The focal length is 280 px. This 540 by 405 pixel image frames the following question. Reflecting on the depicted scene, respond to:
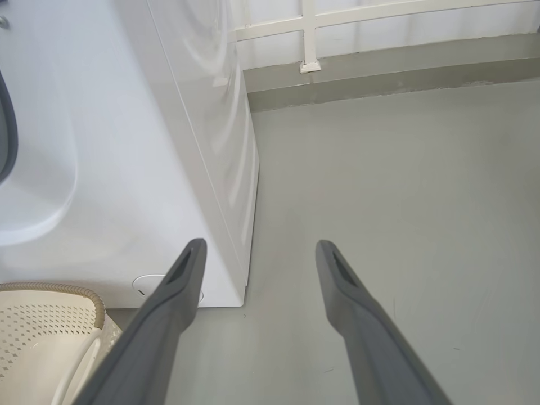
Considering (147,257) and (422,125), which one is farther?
(422,125)

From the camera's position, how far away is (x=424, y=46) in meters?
0.893

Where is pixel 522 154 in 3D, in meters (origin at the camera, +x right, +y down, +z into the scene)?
(0.522, -0.099, 0.572)

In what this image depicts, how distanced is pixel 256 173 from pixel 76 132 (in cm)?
42.2

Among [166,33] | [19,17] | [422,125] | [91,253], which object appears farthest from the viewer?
[422,125]

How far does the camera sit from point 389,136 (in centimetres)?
68.4

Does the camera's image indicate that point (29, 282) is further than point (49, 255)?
Yes

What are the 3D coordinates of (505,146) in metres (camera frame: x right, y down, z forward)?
(0.507, -0.121, 0.598)

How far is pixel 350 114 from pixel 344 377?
2.152 ft

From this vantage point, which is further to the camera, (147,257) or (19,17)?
(147,257)

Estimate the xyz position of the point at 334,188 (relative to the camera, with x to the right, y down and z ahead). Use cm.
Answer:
(13.7, -3.1, 58.9)

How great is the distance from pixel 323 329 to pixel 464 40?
103.3cm

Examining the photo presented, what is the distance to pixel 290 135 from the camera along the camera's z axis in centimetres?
74.8

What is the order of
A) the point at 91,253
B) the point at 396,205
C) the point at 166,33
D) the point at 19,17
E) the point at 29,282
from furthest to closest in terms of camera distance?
1. the point at 396,205
2. the point at 29,282
3. the point at 91,253
4. the point at 166,33
5. the point at 19,17

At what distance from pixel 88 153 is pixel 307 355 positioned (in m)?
0.348

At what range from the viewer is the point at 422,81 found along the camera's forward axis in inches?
31.39

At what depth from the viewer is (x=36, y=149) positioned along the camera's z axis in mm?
239

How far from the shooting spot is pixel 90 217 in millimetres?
277

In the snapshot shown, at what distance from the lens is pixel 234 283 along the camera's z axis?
1.195 feet

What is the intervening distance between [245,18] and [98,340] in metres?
0.847

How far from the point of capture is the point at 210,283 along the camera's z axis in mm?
357

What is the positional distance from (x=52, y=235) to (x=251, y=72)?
0.778 metres

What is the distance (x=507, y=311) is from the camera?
36.1 cm
